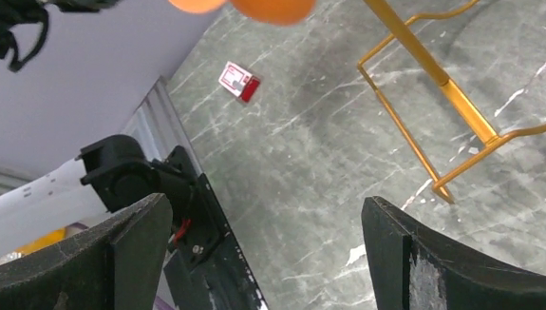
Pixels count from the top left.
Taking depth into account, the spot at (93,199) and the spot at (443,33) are 412mm apart.
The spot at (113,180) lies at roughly 468mm from the camera.
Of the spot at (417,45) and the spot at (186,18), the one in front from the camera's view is the spot at (417,45).
